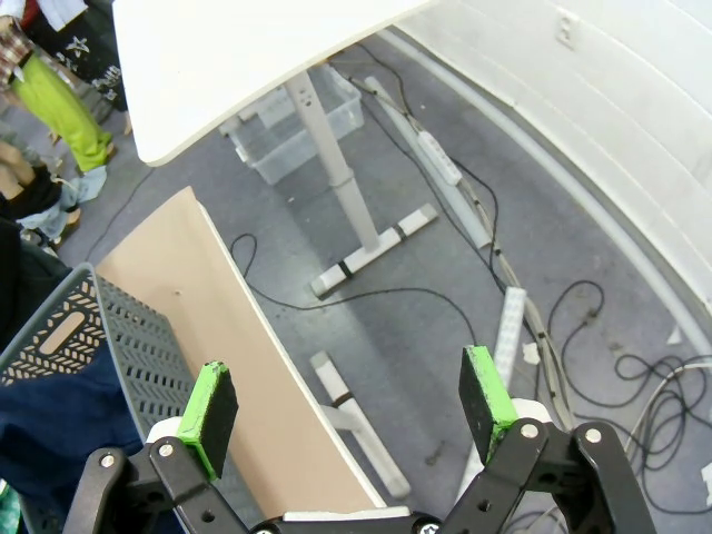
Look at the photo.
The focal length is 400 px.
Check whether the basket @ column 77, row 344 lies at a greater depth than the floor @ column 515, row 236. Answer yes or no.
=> No
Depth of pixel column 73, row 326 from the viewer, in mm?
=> About 369 mm
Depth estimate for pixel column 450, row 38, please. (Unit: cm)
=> About 145.3 cm
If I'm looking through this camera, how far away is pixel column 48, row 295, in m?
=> About 0.639 m
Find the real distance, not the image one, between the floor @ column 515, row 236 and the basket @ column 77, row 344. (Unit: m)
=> About 1.273 m
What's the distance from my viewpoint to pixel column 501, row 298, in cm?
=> About 123.9 cm
